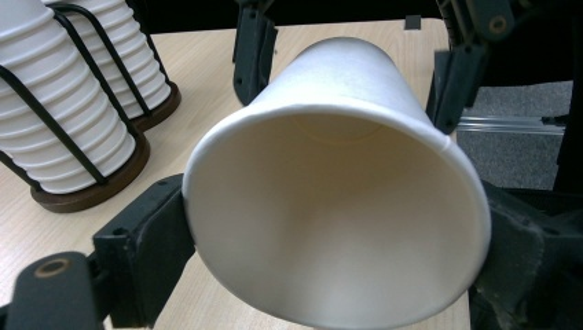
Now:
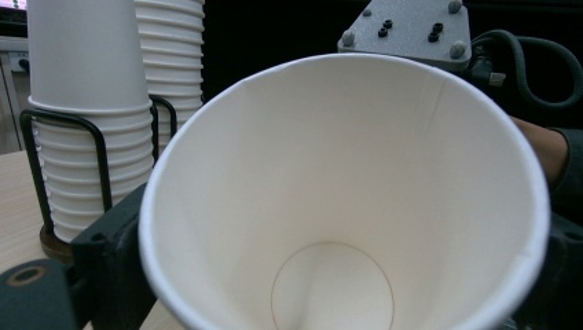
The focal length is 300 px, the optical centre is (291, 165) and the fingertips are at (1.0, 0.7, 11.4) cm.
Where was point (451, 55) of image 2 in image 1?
out of view
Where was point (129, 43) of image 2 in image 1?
out of view
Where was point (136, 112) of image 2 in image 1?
[35, 27]
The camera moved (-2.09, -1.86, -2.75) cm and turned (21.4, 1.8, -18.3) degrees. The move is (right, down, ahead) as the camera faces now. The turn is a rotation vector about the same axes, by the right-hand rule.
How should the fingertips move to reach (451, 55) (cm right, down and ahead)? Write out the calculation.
Same point in image 1: out of view, so can't triangulate
Estimated depth ~ 12.8 cm
Right of the camera = (x - centre x) * depth / focal length = (451 - 291) * 12.8 / 300 = 6.8 cm
Down from the camera = (y - centre y) * depth / focal length = (55 - 165) * 12.8 / 300 = -4.7 cm
From the fingertips = (right, down, depth) - fingertips = (6.8, -4.7, 12.8) - (1.0, 0.7, 11.4) = (5.8, -5.4, 1.4) cm
If I closed now, would that point be between the fingertips? no
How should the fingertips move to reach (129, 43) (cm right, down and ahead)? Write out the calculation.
Same point in image 1: out of view, so can't triangulate
Estimated depth ~ 23.3 cm
Right of the camera ~ -12.7 cm
Down from the camera ~ -9.6 cm
From the fingertips = (right, down, depth) - fingertips = (-12.7, -9.6, 23.3) - (1.0, 0.7, 11.4) = (-13.7, -10.3, 11.9) cm
If I closed now, would that point be between the fingertips? no
